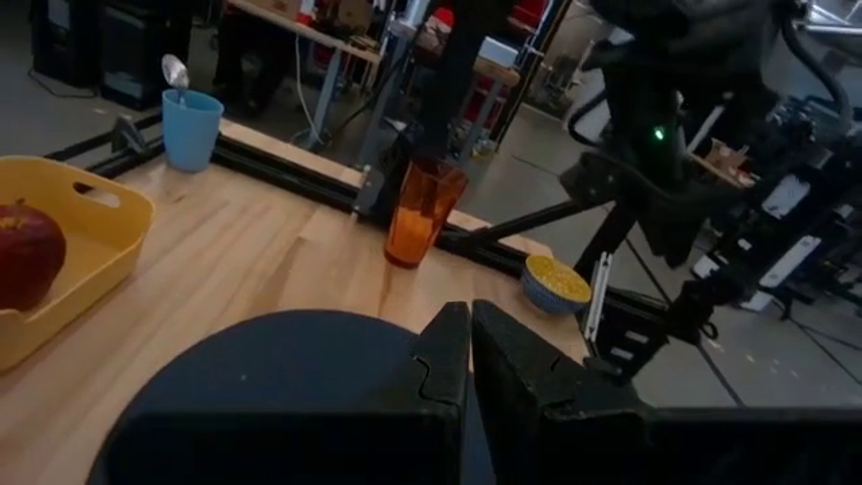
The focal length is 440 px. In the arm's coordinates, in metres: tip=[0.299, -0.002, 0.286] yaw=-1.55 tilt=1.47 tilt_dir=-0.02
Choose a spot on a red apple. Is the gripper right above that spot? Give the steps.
Red apple: at (31, 233)
Where the gripper would land: below the picture
Gap right in the picture: about -0.281 m
Gap up in the picture: about 0.229 m
Picture right, in the arm's axes = (cos(yaw), sin(yaw)) = (cos(-1.55), sin(-1.55)) = (0.021, -1.000)
Picture up, in the arm's axes = (-sin(yaw), cos(yaw)) = (1.000, 0.021)
Move = gap right * picture right + gap up * picture up = -0.281 * (0.021, -1.000) + 0.229 * (1.000, 0.021) = (0.223, 0.286) m
Target = tip + move = (0.299, -0.002) + (0.223, 0.286) = (0.522, 0.284) m
Distance to move = sqrt(0.223^2 + 0.286^2) = 0.363 m
Lined up (within 0.02 m)? 0.363 >= 0.02, so no
